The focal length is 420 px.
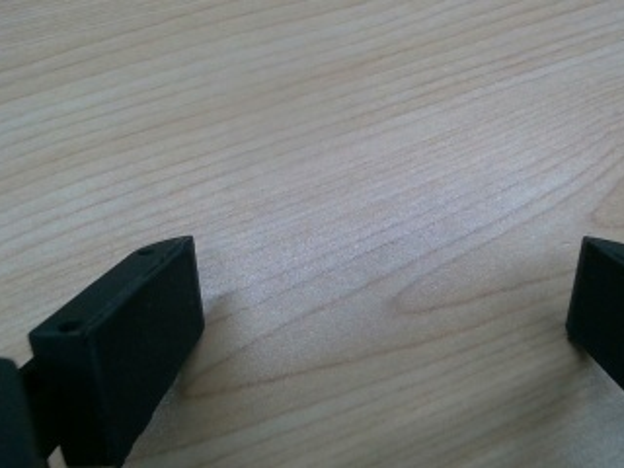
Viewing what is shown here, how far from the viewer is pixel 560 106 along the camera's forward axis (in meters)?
0.126

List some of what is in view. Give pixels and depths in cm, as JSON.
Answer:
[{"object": "tabletop", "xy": [340, 147], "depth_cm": 12.3}]

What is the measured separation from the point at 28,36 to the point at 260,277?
125 mm

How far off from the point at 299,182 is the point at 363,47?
0.191ft

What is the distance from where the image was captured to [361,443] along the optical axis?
0.288 feet

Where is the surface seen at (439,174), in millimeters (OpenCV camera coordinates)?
(36, -17, 117)

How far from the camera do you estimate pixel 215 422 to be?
92mm

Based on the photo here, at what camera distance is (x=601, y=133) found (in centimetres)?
12.1

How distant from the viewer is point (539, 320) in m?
0.097

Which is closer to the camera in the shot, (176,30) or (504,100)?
(504,100)

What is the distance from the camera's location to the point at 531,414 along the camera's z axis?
0.088 m

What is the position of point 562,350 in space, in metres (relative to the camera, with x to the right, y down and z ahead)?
(0.058, 0.027, 0.093)

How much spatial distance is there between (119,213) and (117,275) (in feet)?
0.155

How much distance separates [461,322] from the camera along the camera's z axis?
0.098 meters

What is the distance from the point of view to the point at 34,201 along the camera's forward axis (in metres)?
0.121

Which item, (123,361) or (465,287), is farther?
(465,287)

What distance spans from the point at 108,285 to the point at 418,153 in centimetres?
8.7

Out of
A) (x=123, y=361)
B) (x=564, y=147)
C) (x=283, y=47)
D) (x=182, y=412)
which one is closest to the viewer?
(x=123, y=361)
